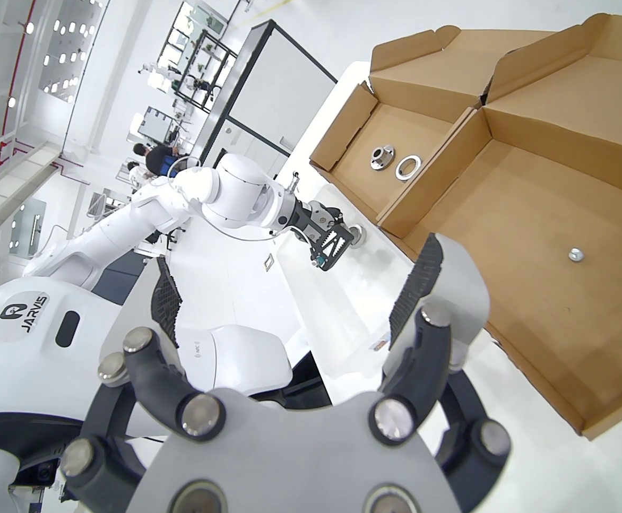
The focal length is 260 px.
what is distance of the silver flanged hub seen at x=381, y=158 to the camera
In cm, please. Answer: approximately 51.8cm
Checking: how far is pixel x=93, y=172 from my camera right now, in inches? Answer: approximately 193.7in
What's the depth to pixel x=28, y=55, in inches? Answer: approximately 138.4in
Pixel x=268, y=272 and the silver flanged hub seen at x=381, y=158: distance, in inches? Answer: approximately 69.2in
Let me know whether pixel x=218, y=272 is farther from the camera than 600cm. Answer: no
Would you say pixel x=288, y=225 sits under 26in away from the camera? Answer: yes
